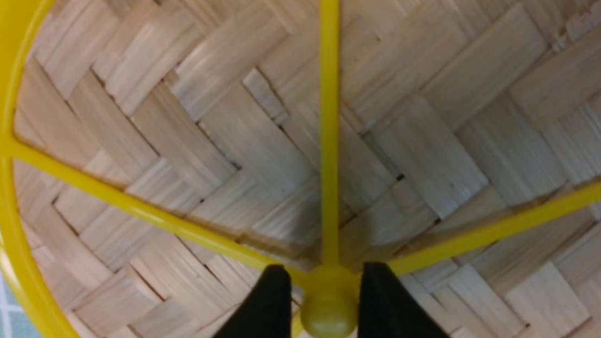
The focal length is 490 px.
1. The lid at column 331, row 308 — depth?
roughly 5 inches
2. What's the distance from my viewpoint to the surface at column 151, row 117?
roughly 5 inches
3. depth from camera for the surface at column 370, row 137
roughly 5 inches
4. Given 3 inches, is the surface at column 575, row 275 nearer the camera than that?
no
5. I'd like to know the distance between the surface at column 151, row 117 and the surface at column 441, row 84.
roughly 3 inches
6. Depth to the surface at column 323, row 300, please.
roughly 5 inches
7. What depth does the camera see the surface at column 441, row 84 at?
roughly 4 inches
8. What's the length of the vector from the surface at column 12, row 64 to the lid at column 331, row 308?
roughly 4 inches
